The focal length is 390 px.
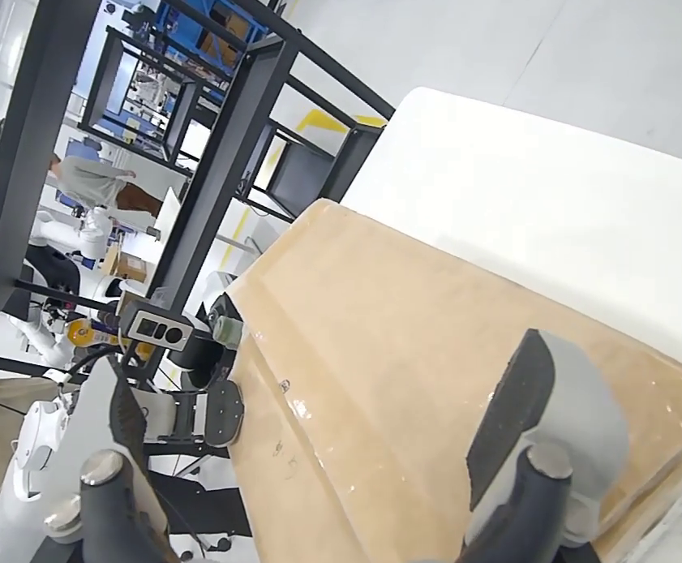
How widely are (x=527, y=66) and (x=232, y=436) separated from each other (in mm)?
1374

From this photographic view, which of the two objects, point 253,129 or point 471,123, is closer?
point 471,123

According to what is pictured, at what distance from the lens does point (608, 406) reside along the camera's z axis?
0.240ft

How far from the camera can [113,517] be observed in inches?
2.58

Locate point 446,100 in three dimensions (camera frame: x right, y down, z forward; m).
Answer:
(0.136, -0.232, 0.526)

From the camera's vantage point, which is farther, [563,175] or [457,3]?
[457,3]

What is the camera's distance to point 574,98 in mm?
1070

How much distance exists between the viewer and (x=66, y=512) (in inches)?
2.79

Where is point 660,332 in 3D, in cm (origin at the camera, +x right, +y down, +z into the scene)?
(21.2, 3.5, 25.5)

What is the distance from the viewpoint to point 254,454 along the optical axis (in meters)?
0.305

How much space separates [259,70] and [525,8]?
1.042m

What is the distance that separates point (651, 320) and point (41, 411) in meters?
0.563

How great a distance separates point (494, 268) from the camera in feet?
1.243

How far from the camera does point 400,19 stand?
6.409 ft

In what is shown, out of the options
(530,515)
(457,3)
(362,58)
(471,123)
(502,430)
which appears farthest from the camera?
(362,58)

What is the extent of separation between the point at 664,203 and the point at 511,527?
12.41 inches

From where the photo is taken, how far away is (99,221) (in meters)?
1.513

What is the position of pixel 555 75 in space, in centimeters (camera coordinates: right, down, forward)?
(61.0, -58.2, 114.3)

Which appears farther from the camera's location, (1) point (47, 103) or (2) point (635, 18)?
(2) point (635, 18)

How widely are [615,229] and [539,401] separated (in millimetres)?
292

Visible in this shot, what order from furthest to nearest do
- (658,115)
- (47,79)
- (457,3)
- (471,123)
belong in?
(457,3)
(658,115)
(47,79)
(471,123)

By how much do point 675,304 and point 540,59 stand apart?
1.225 metres

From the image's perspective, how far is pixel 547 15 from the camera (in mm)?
1241
